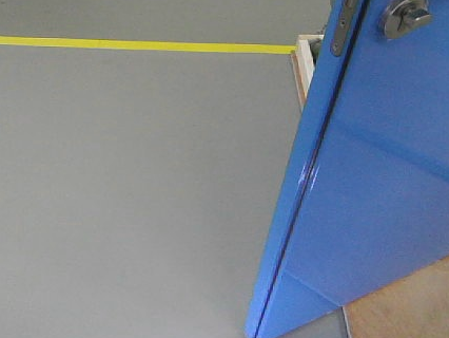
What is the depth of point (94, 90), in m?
1.931
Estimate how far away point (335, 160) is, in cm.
76.8
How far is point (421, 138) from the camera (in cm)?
84.5
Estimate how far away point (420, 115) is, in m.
0.789
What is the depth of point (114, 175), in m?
1.654
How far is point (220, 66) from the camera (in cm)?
202.6
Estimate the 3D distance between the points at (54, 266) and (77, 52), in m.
0.950
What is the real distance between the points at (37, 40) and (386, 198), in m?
1.575
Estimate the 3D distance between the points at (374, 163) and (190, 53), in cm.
133.7
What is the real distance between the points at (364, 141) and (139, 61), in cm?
137.7
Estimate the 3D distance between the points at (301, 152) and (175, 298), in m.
0.745
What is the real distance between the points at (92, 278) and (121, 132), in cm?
56.3
